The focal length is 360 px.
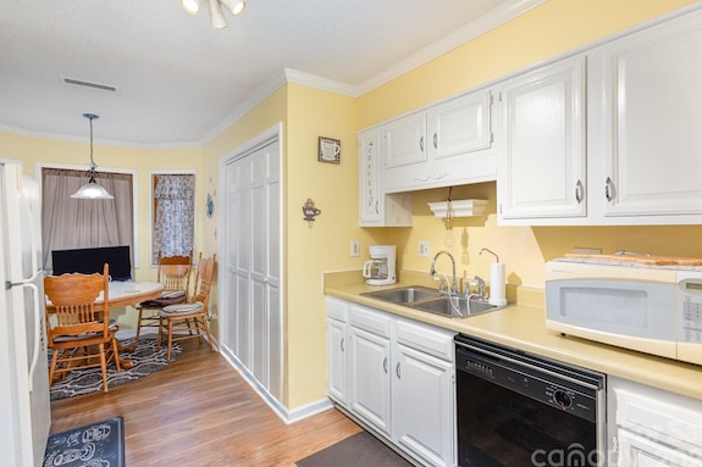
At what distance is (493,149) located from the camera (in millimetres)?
1847

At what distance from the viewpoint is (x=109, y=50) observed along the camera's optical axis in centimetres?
231

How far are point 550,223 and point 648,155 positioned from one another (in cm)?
45

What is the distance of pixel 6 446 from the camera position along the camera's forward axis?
5.23 feet

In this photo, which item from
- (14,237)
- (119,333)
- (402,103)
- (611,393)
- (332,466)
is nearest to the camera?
(611,393)

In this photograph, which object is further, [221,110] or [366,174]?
[221,110]

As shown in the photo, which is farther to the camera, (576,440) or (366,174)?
(366,174)

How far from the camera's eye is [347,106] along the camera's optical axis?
115 inches

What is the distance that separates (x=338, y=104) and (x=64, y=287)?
267 cm

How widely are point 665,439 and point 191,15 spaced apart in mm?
2705

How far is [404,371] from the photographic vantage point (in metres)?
2.02

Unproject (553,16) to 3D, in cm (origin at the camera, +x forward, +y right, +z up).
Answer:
(176, 101, 108)

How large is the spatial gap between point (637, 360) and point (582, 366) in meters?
0.17

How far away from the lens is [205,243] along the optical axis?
4751 mm

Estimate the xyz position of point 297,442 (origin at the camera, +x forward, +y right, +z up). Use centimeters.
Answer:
(234, -35, -136)

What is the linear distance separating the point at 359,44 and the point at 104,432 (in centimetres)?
310

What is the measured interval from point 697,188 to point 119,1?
2.65 m

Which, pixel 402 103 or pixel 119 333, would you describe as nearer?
pixel 402 103

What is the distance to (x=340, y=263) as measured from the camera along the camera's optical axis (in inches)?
111

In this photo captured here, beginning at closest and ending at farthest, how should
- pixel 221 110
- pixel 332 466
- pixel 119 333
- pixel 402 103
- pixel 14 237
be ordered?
pixel 14 237, pixel 332 466, pixel 402 103, pixel 221 110, pixel 119 333

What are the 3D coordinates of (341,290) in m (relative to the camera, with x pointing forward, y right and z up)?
(2.63, -0.07, -0.42)

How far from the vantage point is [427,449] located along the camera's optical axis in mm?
1892

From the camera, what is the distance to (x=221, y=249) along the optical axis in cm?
404
